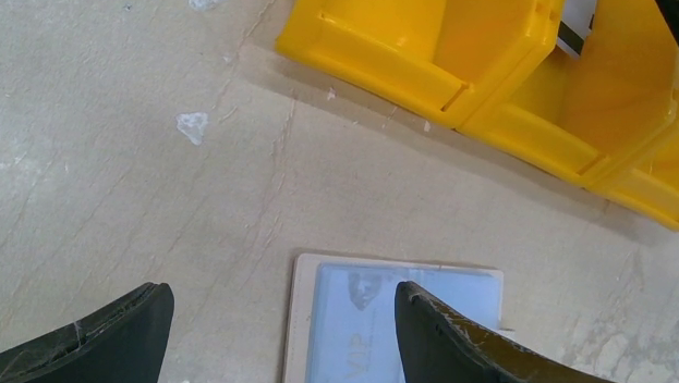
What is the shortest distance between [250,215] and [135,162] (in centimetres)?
6.5

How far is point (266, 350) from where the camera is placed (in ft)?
0.837

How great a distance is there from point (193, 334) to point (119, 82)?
0.437ft

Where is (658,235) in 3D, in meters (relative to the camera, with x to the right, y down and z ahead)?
(0.278, 0.039, 0.425)

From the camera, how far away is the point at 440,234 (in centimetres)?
31.4

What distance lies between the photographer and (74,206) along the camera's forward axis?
0.213m

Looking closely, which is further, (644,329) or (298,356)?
(644,329)

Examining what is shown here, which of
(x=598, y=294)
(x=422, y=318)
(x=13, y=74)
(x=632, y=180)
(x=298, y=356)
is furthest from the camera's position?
(x=598, y=294)

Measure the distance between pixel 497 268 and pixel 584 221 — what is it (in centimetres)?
9.8

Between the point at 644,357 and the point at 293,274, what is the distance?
33.5 cm

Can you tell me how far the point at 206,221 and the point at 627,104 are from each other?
279 mm

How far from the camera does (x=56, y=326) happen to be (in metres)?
0.206

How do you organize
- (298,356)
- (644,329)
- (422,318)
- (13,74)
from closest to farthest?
(422,318) < (13,74) < (298,356) < (644,329)

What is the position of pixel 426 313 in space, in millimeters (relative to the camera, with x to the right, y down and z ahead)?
(21, 30, 114)

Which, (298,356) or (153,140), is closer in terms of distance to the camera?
(153,140)

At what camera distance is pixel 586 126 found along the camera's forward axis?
13.46 inches

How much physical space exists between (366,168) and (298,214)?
54mm

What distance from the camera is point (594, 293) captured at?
383mm

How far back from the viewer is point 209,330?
0.787ft

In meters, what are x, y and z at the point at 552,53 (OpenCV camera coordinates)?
(0.158, -0.103, 0.366)

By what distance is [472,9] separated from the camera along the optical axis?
0.292 meters

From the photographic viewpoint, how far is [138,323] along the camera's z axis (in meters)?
0.113

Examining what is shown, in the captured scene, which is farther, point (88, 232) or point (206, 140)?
point (206, 140)
